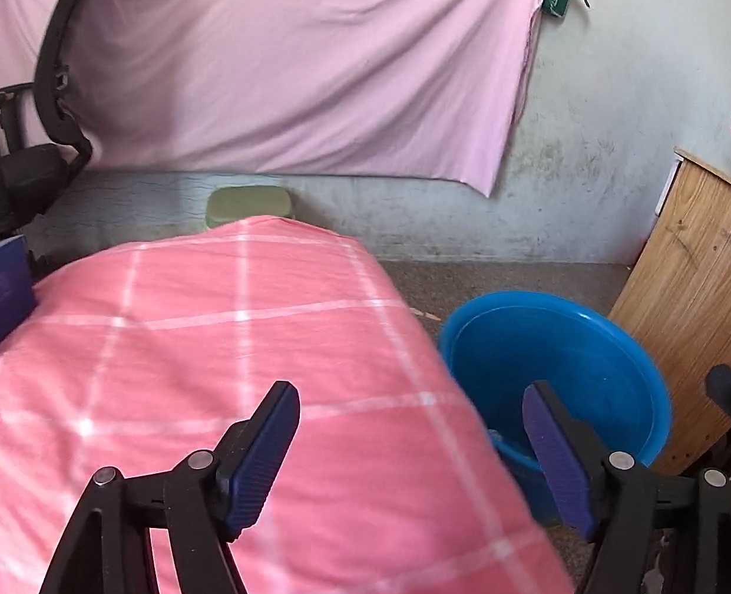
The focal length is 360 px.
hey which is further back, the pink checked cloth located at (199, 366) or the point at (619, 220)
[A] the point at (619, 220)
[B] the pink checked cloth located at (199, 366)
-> [A]
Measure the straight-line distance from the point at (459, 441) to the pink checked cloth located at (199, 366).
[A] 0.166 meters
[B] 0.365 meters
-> [A]
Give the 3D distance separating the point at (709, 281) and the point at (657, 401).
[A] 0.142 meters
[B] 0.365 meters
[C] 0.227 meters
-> [B]
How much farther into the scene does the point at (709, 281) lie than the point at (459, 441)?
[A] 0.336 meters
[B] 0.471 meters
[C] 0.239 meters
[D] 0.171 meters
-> [C]
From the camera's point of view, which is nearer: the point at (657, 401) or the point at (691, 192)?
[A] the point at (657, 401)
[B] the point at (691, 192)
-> [A]
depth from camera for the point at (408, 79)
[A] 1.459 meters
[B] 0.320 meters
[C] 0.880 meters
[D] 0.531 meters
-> [C]
